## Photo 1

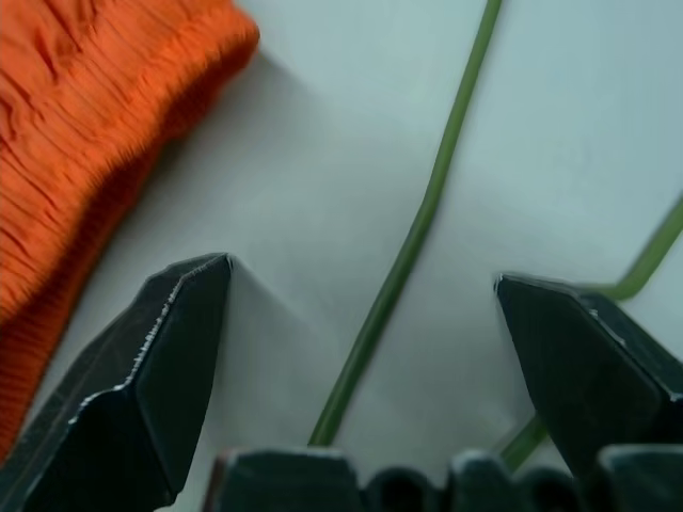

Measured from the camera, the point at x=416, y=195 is 0.107 metres away.
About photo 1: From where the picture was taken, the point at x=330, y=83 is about 0.113 metres away.
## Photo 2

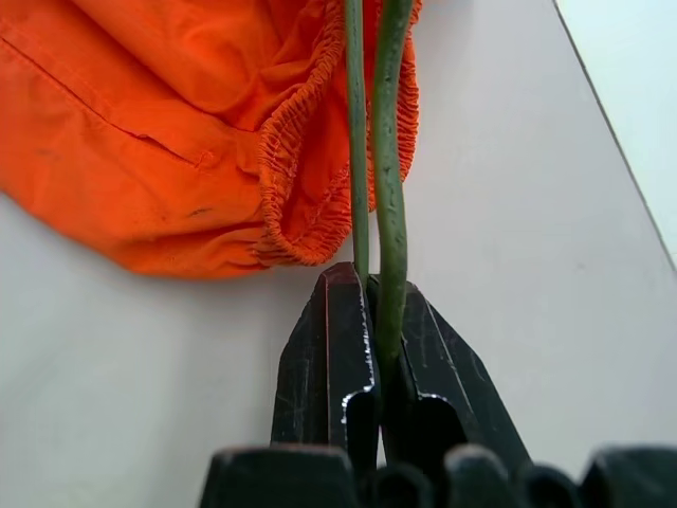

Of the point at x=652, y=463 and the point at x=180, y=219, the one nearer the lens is the point at x=652, y=463.
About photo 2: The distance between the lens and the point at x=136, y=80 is 0.145 metres.
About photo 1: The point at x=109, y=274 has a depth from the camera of 0.100 metres.
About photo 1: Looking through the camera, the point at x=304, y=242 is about 0.104 metres away.
